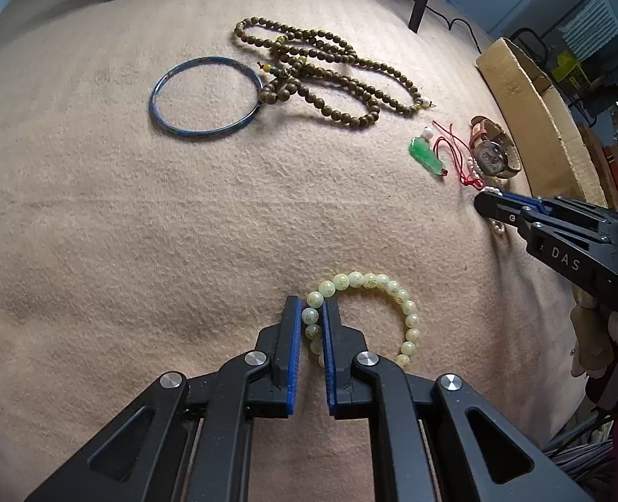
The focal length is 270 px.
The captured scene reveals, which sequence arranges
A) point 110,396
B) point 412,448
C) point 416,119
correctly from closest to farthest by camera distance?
point 412,448
point 110,396
point 416,119

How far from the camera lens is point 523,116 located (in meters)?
0.204

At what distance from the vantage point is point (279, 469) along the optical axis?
103 mm

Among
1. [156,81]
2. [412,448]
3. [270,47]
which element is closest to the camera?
[412,448]

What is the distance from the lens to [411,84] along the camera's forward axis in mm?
185

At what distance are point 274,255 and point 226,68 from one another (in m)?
0.127

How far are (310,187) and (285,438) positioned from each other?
0.128m

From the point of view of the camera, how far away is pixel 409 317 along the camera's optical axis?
0.138m

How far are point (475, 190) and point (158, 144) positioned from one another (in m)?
0.221

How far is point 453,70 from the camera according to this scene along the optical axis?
23.1 cm

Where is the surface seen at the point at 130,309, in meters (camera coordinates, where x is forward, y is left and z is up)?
(0.102, 0.080, -0.028)

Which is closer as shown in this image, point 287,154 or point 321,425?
point 321,425

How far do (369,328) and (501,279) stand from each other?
124 millimetres

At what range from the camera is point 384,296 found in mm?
138

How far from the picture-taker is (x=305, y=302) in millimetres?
126

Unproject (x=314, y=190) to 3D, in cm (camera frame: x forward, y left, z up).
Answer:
(14.0, -0.3, 3.1)

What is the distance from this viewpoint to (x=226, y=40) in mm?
149

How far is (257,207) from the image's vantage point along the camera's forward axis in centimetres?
12.9

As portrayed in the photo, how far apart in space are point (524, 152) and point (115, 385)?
0.389 m

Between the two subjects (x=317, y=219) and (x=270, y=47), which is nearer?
(x=317, y=219)

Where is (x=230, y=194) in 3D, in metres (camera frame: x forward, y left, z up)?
(0.127, 0.038, 0.027)

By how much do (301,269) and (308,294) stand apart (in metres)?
0.013

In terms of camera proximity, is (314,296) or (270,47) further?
(270,47)
